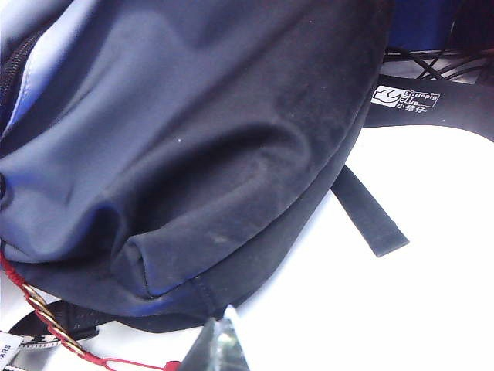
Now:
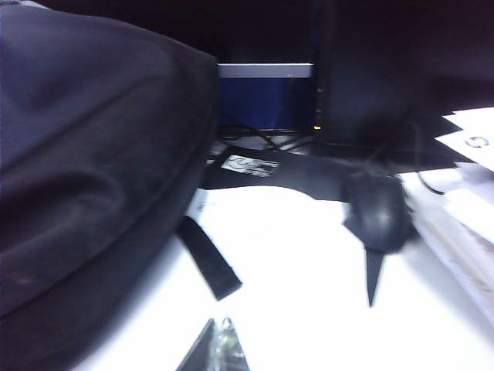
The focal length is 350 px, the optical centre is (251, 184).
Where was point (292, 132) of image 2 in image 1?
[455, 54]
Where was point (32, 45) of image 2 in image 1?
out of view
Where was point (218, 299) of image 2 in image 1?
[377, 254]
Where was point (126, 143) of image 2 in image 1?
[306, 85]
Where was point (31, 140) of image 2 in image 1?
[206, 83]
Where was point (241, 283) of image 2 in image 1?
[407, 241]
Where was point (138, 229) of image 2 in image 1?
[314, 183]
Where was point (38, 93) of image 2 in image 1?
[208, 26]
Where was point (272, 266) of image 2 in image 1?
[443, 225]
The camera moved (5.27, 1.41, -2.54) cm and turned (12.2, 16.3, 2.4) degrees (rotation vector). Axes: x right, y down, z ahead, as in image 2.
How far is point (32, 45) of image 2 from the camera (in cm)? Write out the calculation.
Match in image 1: out of view, so can't triangulate
Depth: about 23.6 cm
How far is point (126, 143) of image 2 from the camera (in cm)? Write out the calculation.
Match in image 1: (306, 85)
Lens distortion: small
With the camera's turn undone = (306, 85) rotated by (-12.2, -16.3, -2.4) degrees = (203, 163)
Parallax in x = 203 - 126 = 77 px
Pixels from centre = 203 - 251 = -48 px
Depth = (focal length * move right - pixels from centre * move ahead) / parallax = (350 * 5.27 - (-48) * (-2.54)) / 77 = (1844.5 - 121.92) / 77 = 1722.58 / 77 = 22.4 cm
